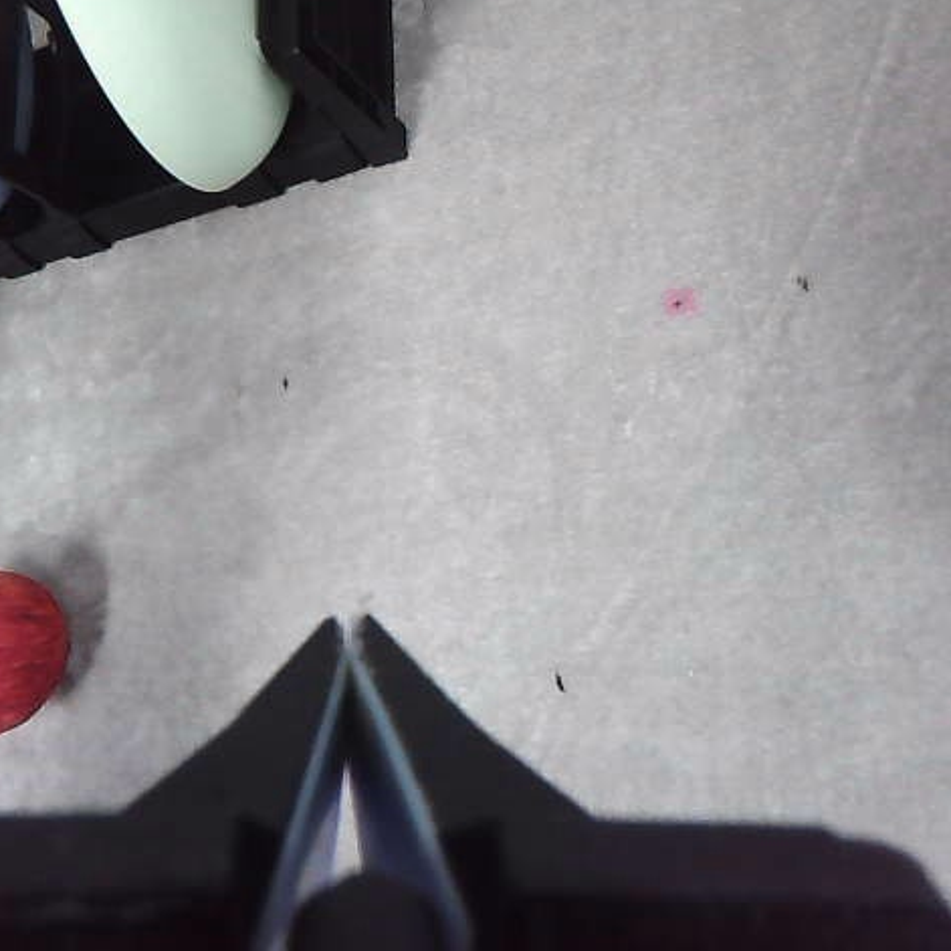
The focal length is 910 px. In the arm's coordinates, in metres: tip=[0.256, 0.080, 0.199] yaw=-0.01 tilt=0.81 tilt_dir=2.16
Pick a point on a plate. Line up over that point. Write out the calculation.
Plate: at (182, 71)
Spot straight below the gripper: (647, 686)
Error right in the image ~ -0.094 m
Error up in the image ~ 0.175 m
Image right, in the arm's axes = (cos(yaw), sin(yaw)) = (cos(-0.01), sin(-0.01)) = (1.000, -0.010)
Image up, in the arm's axes = (-sin(yaw), cos(yaw)) = (0.010, 1.000)
Move = error right * image right + error up * image up = -0.094 * (1.000, -0.010) + 0.175 * (0.010, 1.000) = (-0.092, 0.176) m
Goal = tip + move = (0.256, 0.080) + (-0.092, 0.176) = (0.164, 0.256) m
Distance to move = sqrt((-0.092)**2 + 0.176**2) = 0.199 m
Lined up to begin with (within 0.02 m)? 0.199 >= 0.02, so no
